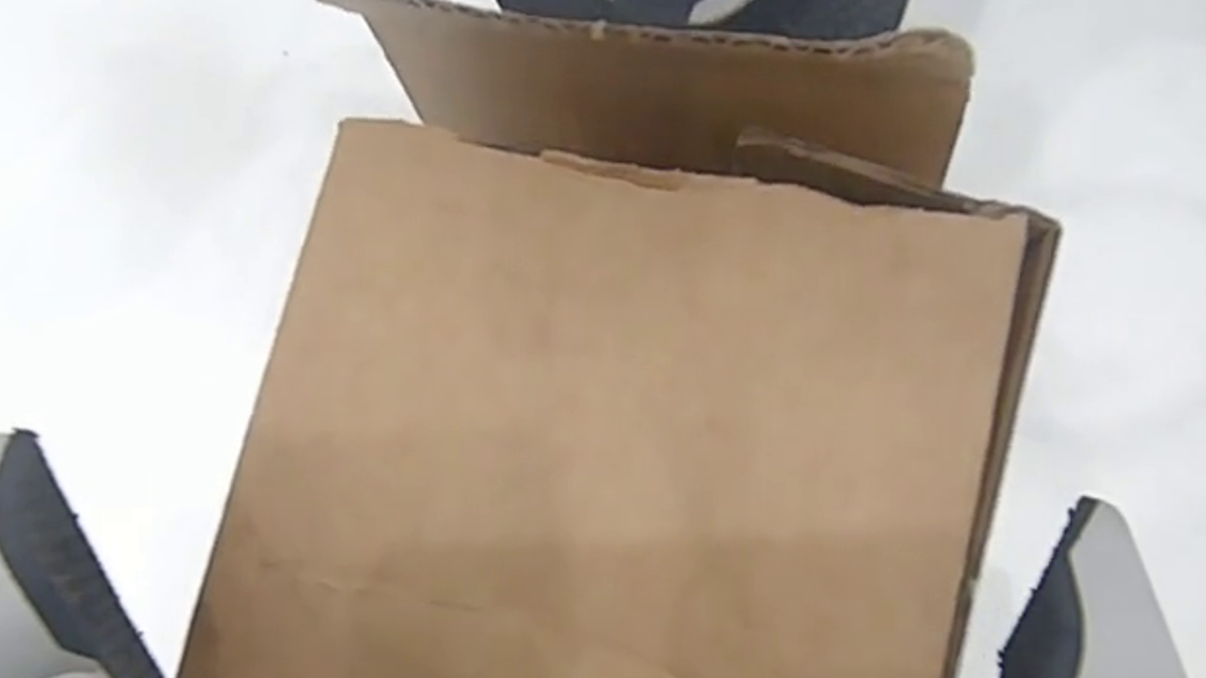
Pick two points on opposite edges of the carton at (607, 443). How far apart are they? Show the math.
Physical span ≈ 8.5 cm
Edges: (266, 371), (985, 524)
Apparent span = √((985 - 266)² + (524 - 371)²) = 735 px
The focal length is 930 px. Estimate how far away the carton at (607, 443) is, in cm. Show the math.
Distance from the camera = focal length · physical span / apparent span = 930 · 8.5 / 735 = 10.8 cm
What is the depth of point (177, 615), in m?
0.19
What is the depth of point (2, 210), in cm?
22.9
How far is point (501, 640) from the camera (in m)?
0.10
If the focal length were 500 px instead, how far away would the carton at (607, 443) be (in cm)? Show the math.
Distance from the camera = focal length · physical span / apparent span = 500 · 8.5 / 735 = 5.8 cm
